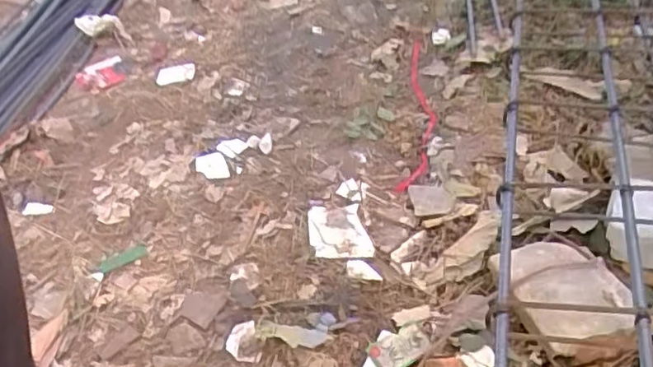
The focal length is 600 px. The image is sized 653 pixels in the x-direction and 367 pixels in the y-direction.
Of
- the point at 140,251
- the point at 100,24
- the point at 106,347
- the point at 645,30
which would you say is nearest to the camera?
the point at 106,347

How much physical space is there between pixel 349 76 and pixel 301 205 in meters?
0.347

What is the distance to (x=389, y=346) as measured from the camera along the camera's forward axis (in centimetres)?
71.2

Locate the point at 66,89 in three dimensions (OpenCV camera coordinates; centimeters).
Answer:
(-50.4, -18.3, 116.7)

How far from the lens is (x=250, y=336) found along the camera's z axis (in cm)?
73.6

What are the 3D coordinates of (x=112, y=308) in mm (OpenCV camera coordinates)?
(-279, 164, 784)

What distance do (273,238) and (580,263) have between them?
40.8cm

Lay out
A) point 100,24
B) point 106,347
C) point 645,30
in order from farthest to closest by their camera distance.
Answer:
point 100,24, point 645,30, point 106,347

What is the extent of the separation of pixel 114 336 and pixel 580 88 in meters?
0.859

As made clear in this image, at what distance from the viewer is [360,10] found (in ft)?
4.234

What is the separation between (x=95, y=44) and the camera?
1.266m

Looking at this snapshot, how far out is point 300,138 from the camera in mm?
1015

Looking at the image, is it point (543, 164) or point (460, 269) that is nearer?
point (460, 269)

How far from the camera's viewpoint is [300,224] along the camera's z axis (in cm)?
87.4

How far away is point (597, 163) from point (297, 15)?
0.705 meters

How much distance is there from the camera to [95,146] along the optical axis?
40.76 inches

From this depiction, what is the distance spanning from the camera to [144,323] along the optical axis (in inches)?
30.25

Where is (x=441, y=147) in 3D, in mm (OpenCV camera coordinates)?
(190, -59, 994)

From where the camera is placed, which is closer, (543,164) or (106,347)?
(106,347)

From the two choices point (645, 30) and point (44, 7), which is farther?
point (44, 7)

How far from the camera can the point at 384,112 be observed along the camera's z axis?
3.487ft

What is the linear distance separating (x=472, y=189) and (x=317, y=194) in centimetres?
23.9

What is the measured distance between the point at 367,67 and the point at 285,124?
0.227 m
